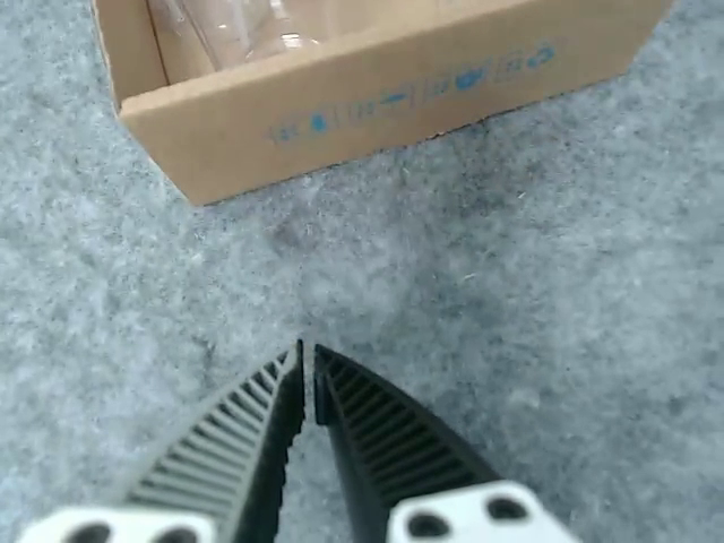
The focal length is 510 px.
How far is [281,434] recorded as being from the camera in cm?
10.7

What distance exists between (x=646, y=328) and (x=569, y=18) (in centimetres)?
9.1

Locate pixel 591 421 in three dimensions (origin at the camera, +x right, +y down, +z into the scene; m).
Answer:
(0.067, 0.042, 0.148)

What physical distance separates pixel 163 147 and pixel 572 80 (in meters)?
0.130

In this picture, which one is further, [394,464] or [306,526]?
[306,526]

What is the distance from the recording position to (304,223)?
0.168m

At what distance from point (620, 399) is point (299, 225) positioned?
0.364 ft

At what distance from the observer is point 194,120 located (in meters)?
0.128

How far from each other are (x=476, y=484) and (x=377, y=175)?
0.363 ft

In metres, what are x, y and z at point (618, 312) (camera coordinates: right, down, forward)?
(0.077, 0.011, 0.153)

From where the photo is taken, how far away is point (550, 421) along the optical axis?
149 millimetres

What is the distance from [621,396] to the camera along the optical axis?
5.90 inches

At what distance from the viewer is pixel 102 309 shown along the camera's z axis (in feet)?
0.558

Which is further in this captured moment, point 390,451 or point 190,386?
point 190,386

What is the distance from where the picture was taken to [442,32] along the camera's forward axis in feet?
0.411

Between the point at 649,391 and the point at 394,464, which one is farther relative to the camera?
the point at 649,391

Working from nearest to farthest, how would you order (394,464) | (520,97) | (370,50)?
1. (394,464)
2. (370,50)
3. (520,97)

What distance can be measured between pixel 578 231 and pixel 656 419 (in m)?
0.059

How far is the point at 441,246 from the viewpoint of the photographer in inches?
6.39

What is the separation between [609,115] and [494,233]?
2.19 inches

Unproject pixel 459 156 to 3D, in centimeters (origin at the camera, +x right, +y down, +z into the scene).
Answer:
(3.3, -4.0, 16.9)

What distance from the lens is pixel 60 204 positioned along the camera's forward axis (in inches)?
6.97

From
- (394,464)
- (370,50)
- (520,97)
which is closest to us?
(394,464)
